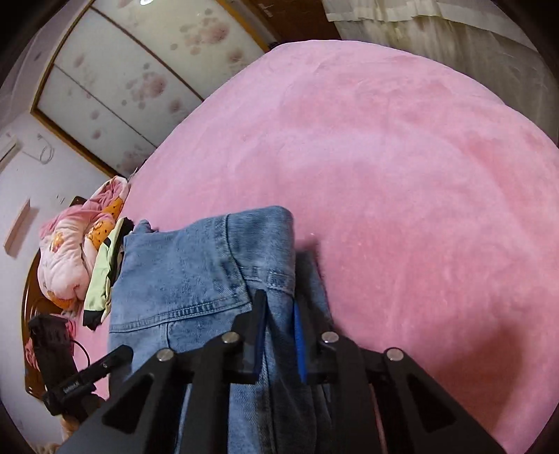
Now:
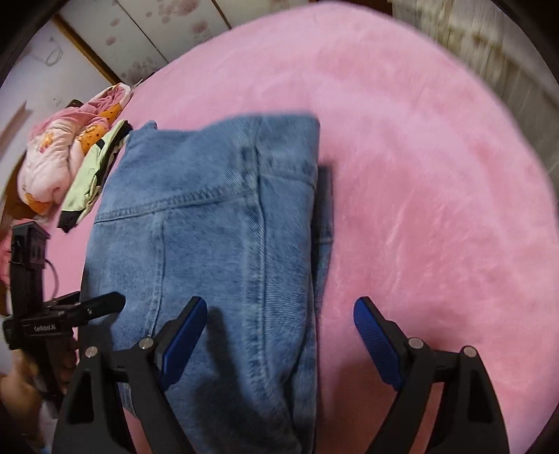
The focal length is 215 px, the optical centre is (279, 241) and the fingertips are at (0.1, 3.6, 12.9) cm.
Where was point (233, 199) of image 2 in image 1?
[227, 311]
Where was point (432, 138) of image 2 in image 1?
[417, 162]
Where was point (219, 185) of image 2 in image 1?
[210, 299]
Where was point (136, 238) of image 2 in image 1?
[149, 349]
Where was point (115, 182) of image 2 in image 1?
[119, 293]
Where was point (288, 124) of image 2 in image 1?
[258, 226]
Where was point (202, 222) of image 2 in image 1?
[203, 335]
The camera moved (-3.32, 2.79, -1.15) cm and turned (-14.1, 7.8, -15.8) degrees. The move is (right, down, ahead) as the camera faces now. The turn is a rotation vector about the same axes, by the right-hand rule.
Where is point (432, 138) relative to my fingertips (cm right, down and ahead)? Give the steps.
Same point in image 1: (417, 162)
Lens distortion: too large to triangulate
Estimated depth ≈ 12.9 cm
Right of the camera ≈ 12.8 cm
Down from the camera ≈ -8.5 cm
From the fingertips = (right, down, depth) - fingertips = (12.8, -8.5, 12.9) - (0.1, 3.6, 12.9) = (12.7, -12.1, 0.0) cm
If I closed now, would that point be between the fingertips? no
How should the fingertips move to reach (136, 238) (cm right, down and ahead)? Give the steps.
Same point in image 1: (149, 349)
Lens distortion: too large to triangulate
Estimated depth ≈ 15.9 cm
Right of the camera ≈ -12.6 cm
Down from the camera ≈ -0.2 cm
From the fingertips = (right, down, depth) - fingertips = (-12.6, -0.2, 15.9) - (0.1, 3.6, 12.9) = (-12.7, -3.8, 3.0) cm
If I closed now, would that point be between the fingertips? no
